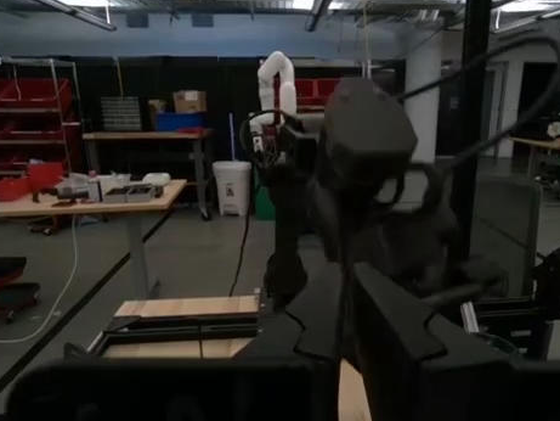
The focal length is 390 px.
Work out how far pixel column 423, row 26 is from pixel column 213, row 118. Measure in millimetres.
3085 millimetres.
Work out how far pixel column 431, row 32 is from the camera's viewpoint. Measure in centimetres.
514 centimetres.
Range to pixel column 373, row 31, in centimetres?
519 centimetres.
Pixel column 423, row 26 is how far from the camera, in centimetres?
515 centimetres.
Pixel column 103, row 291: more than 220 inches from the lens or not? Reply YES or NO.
NO.
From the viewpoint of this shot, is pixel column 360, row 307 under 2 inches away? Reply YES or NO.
NO.
